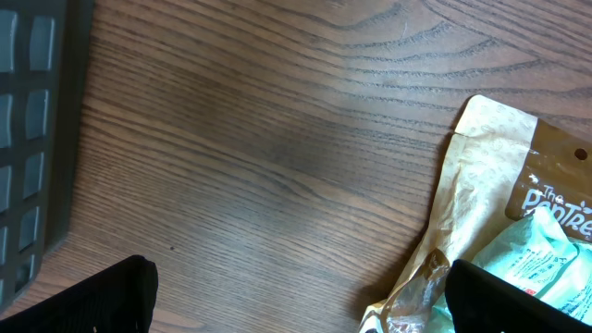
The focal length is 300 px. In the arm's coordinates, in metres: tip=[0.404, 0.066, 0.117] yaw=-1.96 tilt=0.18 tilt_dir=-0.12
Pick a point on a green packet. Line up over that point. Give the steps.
Green packet: at (533, 257)
Spot straight below the gripper: (304, 166)
Error right in the picture ~ 0.125 m
Error up in the picture ~ -0.030 m
Picture right, in the arm's axes = (cos(yaw), sin(yaw)) = (cos(-1.96), sin(-1.96)) = (-0.379, -0.925)
Picture up, in the arm's axes = (-sin(yaw), cos(yaw)) = (0.925, -0.379)
Move = error right * picture right + error up * picture up = 0.125 * (-0.379, -0.925) + (-0.030) * (0.925, -0.379) = (-0.075, -0.104) m
New position = tip + move = (0.404, 0.066) + (-0.075, -0.104) = (0.329, -0.038) m
Length of the move = sqrt((-0.075)**2 + (-0.104)**2) = 0.128 m
Lined up to begin with (within 0.02 m)? 0.128 >= 0.02, so no
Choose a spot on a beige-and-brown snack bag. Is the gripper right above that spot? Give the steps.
Beige-and-brown snack bag: at (516, 162)
Spot straight below the gripper: (304, 166)
Error right in the picture ~ 0.135 m
Error up in the picture ~ 0.012 m
Picture right, in the arm's axes = (cos(yaw), sin(yaw)) = (cos(-1.96), sin(-1.96)) = (-0.379, -0.925)
Picture up, in the arm's axes = (-sin(yaw), cos(yaw)) = (0.925, -0.379)
Move = error right * picture right + error up * picture up = 0.135 * (-0.379, -0.925) + 0.012 * (0.925, -0.379) = (-0.040, -0.129) m
New position = tip + move = (0.404, 0.066) + (-0.040, -0.129) = (0.364, -0.063) m
Length of the move = sqrt((-0.040)**2 + (-0.129)**2) = 0.135 m
Lined up (within 0.02 m)? 0.135 >= 0.02, so no
